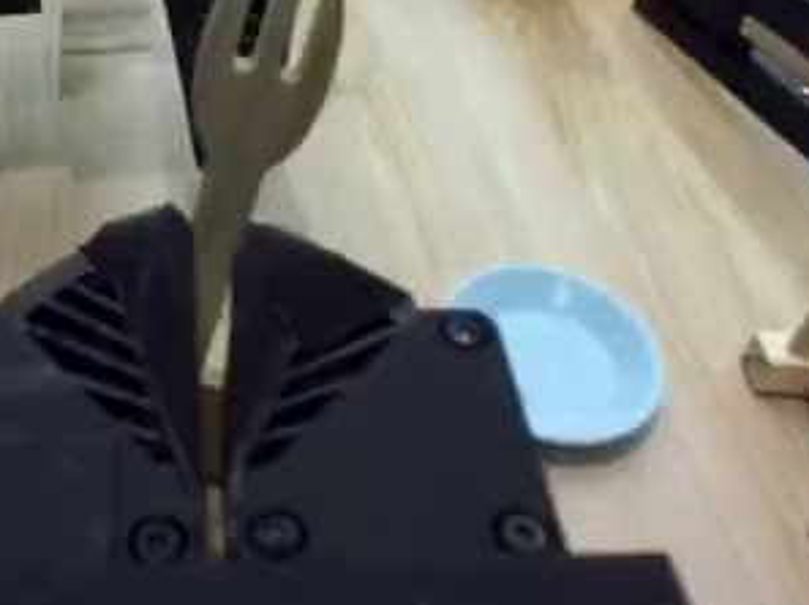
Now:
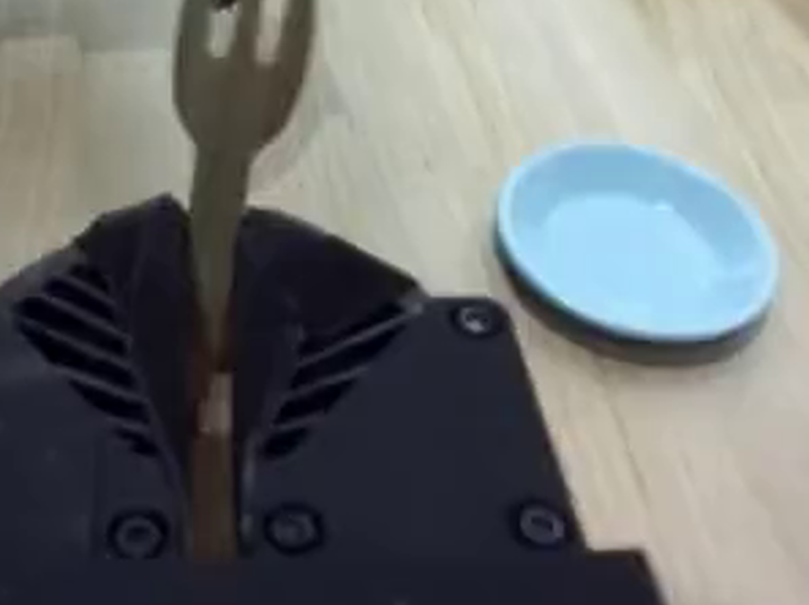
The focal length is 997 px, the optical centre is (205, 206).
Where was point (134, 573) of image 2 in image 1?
on the gripper
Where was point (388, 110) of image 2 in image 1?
[343, 231]
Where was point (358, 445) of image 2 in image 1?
on the gripper
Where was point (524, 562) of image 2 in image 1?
on the gripper
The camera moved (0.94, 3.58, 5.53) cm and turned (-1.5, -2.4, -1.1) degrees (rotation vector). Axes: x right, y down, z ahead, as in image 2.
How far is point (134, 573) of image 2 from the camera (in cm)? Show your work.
In image 1: it moves with the camera, so can't triangulate
Estimated depth ≈ 10.1 cm
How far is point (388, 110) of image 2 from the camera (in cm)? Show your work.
In image 1: (343, 231)
Lens distortion: small
Without the rotation = (343, 231) rotated by (1.5, 2.4, 1.1) degrees = (386, 208)
Disparity in y = 208 − 110 = 98 px
Pixels from centre = 208 − 206 = 2 px
Depth = (focal length × move down − pixels from centre × move ahead) ÷ disparity = (997 × 3.58 − 2 × 5.53) ÷ 98 = (3569.26 − 11.06) ÷ 98 = 3558.2 ÷ 98 = 36.3 cm
